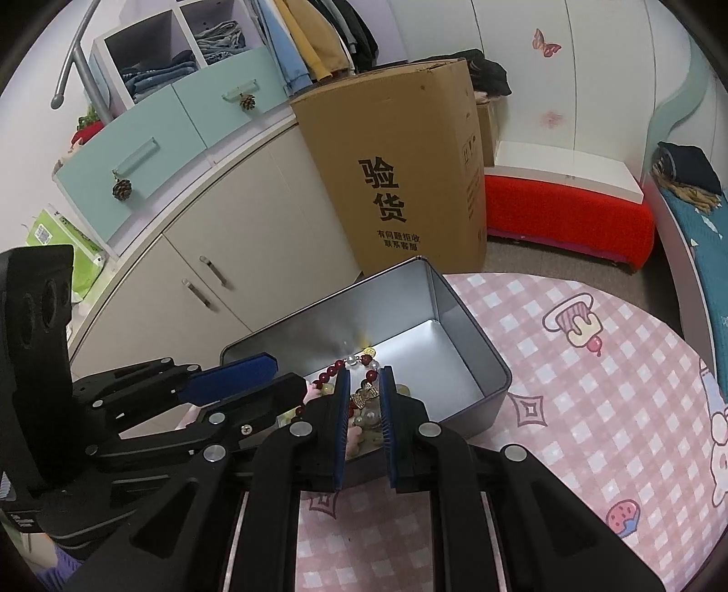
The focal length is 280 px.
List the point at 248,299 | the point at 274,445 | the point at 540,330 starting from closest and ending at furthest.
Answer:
the point at 274,445, the point at 540,330, the point at 248,299

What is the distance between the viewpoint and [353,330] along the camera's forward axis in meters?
0.19

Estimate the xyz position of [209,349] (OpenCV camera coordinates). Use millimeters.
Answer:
(-409, 115, 657)

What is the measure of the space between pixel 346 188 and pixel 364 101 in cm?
31.4

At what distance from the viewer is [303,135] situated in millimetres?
719

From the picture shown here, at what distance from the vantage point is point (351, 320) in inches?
7.22

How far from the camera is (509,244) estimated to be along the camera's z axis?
44.41 inches

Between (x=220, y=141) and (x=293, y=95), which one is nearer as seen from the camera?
(x=220, y=141)

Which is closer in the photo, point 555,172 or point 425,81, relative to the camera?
point 425,81

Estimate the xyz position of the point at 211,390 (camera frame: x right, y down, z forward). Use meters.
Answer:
(-0.082, 0.045, 0.130)

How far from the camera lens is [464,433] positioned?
13.2 centimetres

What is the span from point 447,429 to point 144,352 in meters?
0.68

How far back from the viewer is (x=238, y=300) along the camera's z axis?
2.335 feet

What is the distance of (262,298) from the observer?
2.574 feet

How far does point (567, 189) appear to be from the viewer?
2.504 feet

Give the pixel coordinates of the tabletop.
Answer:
(605, 387)

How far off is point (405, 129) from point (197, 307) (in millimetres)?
661

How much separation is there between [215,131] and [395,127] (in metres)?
0.49
